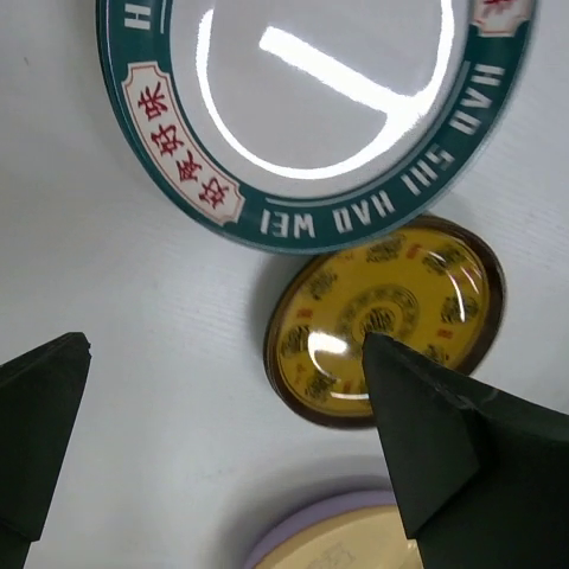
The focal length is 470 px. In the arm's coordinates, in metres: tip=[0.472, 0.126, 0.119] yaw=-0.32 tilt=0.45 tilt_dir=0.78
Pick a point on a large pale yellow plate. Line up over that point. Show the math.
Large pale yellow plate: pixel (364, 538)
Going straight down, the gripper lands at: (185, 229)
Offset right in the image ≈ 0.137 m
Offset up in the image ≈ -0.299 m
Image right, in the arm's axes = (cos(yaw), sin(yaw)) = (cos(-0.32), sin(-0.32)) = (0.949, -0.315)
Image up, in the arm's axes = (-sin(yaw), cos(yaw)) = (0.315, 0.949)
Move = offset right × image right + offset up × image up = 0.137 × (0.949, -0.315) + (-0.299) × (0.315, 0.949) = (0.036, -0.327) m
Target = tip + move = (0.472, 0.126) + (0.036, -0.327) = (0.508, -0.201) m
Distance to move = √(0.036² + (-0.327)²) = 0.329 m
Lined up before the move (within 0.02 m)? 0.329 ≥ 0.02, so no
